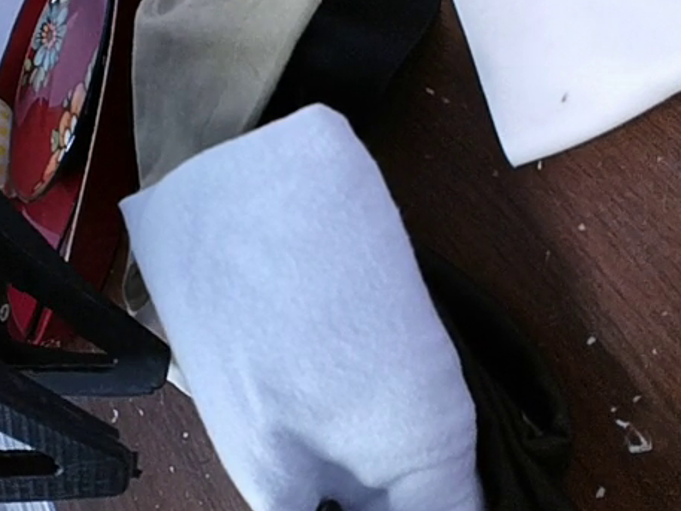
- the underwear at pixel column 301, row 346 depth (from camera): 8.8 centimeters
- d_depth(point column 37, row 204, point column 340, row 40): 13.9 centimeters
- point column 292, row 310 z distance from camera: 8.9 centimeters
- real distance the underwear at pixel column 301, row 346 to point column 340, row 40: 7.8 centimeters
- point column 206, row 76 z-depth: 12.5 centimeters
